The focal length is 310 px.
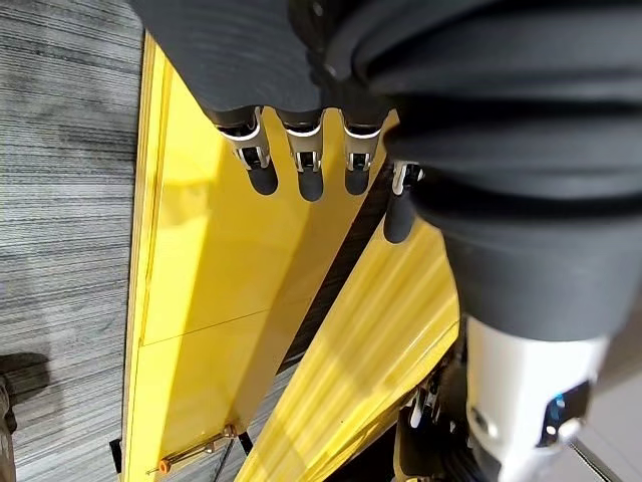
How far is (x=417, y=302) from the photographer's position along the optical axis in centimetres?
12.8

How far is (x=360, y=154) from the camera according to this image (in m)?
0.13

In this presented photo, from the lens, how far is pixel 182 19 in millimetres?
61

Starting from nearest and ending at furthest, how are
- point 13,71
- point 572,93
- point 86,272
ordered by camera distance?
point 572,93 → point 13,71 → point 86,272

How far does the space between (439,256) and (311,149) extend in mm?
69

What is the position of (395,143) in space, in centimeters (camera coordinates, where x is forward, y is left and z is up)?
(6.5, -1.4, 2.4)

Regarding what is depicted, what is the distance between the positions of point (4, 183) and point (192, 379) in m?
0.51

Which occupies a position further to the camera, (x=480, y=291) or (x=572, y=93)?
(x=480, y=291)

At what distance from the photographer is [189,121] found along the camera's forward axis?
14.99 inches

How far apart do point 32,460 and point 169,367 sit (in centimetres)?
59.1

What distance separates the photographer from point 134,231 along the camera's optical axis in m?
0.46

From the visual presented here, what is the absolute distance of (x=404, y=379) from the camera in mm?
154

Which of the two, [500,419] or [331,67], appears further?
[500,419]

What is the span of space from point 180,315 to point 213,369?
9.62 inches

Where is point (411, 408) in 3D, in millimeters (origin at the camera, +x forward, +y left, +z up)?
(331, -87, -155)

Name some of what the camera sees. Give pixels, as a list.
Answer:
- yellow panel (232, 282)

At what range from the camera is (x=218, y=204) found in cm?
48.2

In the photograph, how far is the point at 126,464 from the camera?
2.617ft
